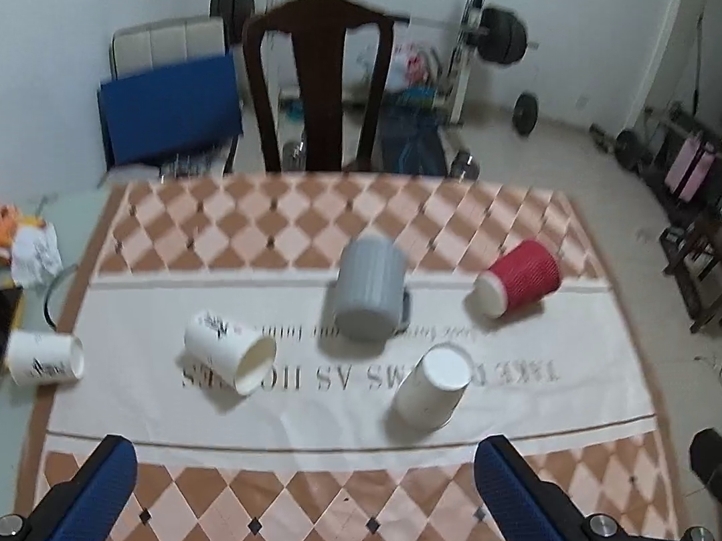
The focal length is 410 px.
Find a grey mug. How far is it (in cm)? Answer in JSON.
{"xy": [372, 303], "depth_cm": 47.8}
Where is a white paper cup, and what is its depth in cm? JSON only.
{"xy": [231, 348], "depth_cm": 45.1}
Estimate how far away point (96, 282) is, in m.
0.591
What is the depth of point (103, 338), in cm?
53.5
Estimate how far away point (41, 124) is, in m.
0.832
